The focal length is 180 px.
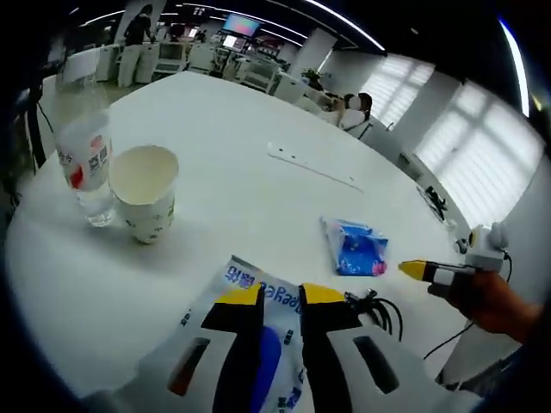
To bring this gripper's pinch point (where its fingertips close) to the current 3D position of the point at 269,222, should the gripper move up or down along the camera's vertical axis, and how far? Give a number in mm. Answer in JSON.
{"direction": "up", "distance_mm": 27}

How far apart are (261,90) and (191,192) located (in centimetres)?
293.9

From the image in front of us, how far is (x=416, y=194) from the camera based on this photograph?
0.959 m

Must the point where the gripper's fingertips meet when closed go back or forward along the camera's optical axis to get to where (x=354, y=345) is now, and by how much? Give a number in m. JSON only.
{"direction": "back", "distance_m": 0.077}

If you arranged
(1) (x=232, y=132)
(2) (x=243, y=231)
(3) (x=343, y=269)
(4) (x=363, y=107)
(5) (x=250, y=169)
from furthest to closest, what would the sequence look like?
1. (4) (x=363, y=107)
2. (1) (x=232, y=132)
3. (5) (x=250, y=169)
4. (3) (x=343, y=269)
5. (2) (x=243, y=231)

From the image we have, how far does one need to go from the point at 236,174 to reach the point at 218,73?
3865 millimetres

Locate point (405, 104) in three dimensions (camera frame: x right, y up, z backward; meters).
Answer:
(2.301, 1.878, -2.419)

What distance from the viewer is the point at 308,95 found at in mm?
2757

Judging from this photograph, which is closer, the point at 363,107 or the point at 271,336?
the point at 271,336

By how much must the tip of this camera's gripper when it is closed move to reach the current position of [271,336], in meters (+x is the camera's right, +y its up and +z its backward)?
(-0.007, -0.074, -0.015)

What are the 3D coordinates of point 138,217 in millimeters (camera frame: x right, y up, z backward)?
(-113, -9, -111)

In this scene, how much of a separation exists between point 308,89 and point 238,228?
10.639 ft

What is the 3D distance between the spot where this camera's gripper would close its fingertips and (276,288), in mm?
54

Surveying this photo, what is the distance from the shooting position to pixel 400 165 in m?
1.913

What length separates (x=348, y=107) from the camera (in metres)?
2.098

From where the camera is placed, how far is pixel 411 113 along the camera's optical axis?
2299mm

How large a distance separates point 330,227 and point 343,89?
5494mm

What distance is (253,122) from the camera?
46.3 cm

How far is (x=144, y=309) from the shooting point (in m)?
0.111

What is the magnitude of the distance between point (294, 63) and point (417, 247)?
609.7cm

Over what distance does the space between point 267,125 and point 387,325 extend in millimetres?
555

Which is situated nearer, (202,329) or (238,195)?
(202,329)

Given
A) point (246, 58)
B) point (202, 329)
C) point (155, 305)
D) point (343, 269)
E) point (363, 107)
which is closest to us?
point (202, 329)

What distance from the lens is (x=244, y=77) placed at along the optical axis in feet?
7.847

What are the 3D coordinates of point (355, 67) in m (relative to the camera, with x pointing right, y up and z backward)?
(2.174, 4.068, -3.901)

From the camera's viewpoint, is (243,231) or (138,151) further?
(243,231)

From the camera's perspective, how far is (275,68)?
230.1 centimetres
